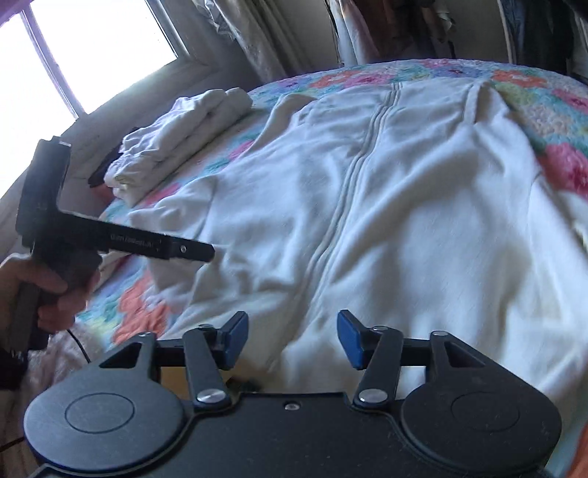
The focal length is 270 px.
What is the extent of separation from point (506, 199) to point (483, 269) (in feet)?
0.283

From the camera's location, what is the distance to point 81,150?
88.0 cm

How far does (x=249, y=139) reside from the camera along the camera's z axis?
55.0 centimetres

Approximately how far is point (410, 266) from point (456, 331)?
0.064 m

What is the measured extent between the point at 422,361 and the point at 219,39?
5.710 feet

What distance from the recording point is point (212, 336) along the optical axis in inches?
3.77

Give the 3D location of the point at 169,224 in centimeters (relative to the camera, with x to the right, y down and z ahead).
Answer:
(-18.2, -4.9, 38.3)

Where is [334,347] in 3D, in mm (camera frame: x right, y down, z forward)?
(31, 63, 182)

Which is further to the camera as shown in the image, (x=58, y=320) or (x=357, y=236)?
(x=357, y=236)

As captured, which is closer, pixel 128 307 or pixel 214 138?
pixel 128 307

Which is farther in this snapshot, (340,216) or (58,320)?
(340,216)

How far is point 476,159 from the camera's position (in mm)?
237

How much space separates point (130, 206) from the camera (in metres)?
0.594

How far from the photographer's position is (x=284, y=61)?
1258 mm

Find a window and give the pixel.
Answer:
[92,44]

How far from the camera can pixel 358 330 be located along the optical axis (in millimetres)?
99

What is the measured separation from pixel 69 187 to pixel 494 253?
1364 millimetres

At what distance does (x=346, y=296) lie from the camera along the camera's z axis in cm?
20.6
